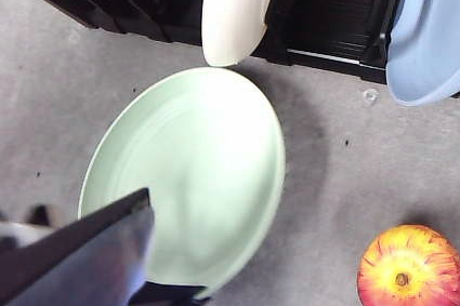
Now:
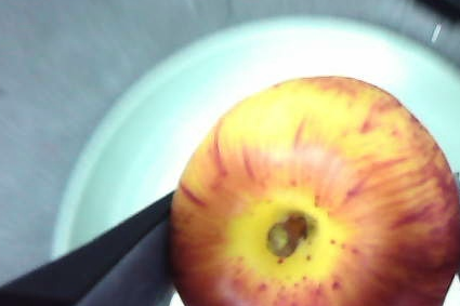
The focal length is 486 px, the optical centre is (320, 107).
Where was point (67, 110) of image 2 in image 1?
[72, 171]
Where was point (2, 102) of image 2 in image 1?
[42, 179]
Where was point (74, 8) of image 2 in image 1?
[64, 122]
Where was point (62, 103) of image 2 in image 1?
[68, 169]
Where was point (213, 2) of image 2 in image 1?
[127, 93]
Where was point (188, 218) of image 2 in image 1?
moved
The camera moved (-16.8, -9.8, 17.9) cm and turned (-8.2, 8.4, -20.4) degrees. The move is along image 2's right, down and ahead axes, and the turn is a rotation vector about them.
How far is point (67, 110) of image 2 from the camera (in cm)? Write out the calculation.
Same point in image 1: (72, 171)
Lens distortion: small
With the camera's turn undone = (72, 171) rotated by (8.2, -8.4, 20.4) degrees = (-21, -7)
Shift in y = -7 - 110 = -117 px
Pixels from centre = -7 - 107 = -114 px
Depth = (focal length · move down - pixels from centre · move ahead) / shift = (486 · (-9.8) - (-114) · 17.9) / (-117) = (-4762.8 - (-2040.6)) / (-117) = -2722.2 / (-117) = 23.3 cm
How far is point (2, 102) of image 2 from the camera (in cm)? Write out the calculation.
Same point in image 1: (42, 179)
Lens distortion: small
With the camera's turn undone = (42, 179) rotated by (8.2, -8.4, 20.4) degrees = (-58, -12)
Shift in y = -12 - 102 = -114 px
Pixels from centre = -12 - 107 = -119 px
Depth = (focal length · move down - pixels from centre · move ahead) / shift = (486 · (-9.8) - (-119) · 17.9) / (-114) = (-4762.8 - (-2130.1)) / (-114) = -2632.7 / (-114) = 23.1 cm
